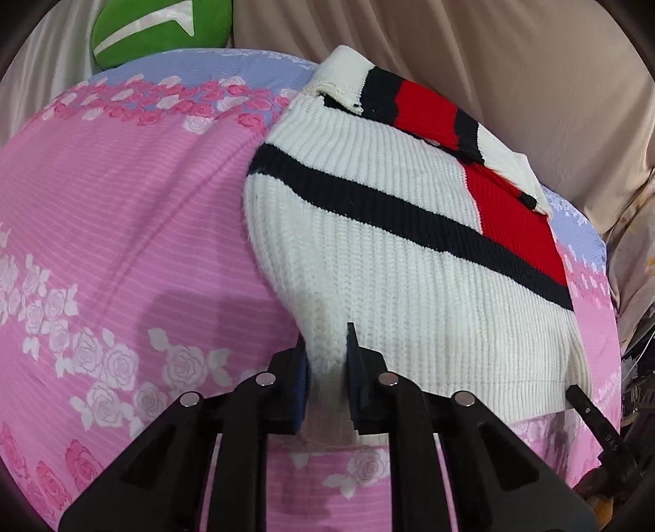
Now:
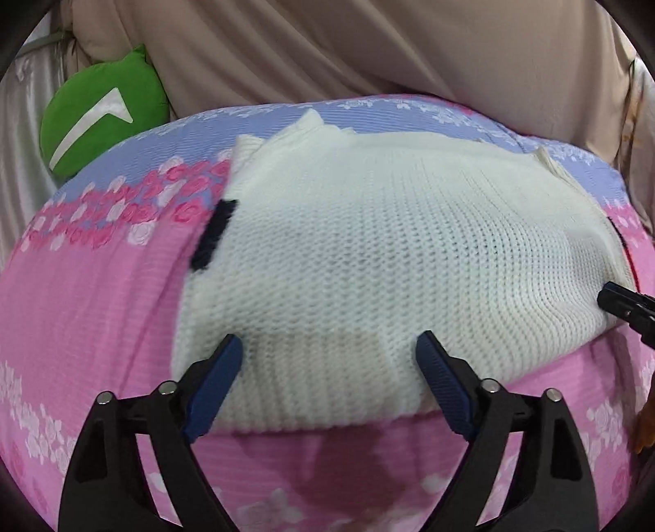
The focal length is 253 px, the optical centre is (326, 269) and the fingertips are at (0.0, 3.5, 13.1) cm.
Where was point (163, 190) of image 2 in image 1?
[224, 99]
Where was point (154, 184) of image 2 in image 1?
[215, 92]
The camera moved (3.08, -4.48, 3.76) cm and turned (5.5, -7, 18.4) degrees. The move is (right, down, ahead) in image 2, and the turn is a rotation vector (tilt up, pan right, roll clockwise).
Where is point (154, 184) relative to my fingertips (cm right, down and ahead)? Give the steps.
Same point in image 1: (215, 92)
Lens distortion: too large to triangulate
Depth ≈ 21.9 cm
Right of the camera ≈ -18.8 cm
Down from the camera ≈ -9.2 cm
Offset = (right, down, depth) − fingertips = (-18.8, -9.2, 21.9) − (0.0, 3.5, 13.1) = (-18.8, -12.7, 8.8) cm
Between the fingers? no
